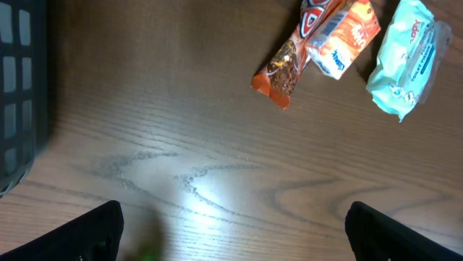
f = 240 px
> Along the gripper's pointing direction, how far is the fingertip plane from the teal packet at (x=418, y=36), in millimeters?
200 millimeters.
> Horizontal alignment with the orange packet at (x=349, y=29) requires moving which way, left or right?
Right.
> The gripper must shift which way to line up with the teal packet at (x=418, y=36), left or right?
Right.
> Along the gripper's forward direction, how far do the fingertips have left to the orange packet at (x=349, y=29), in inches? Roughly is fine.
7 inches.
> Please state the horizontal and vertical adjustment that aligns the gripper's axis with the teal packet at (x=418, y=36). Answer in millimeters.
201 millimeters right, 53 millimeters up.
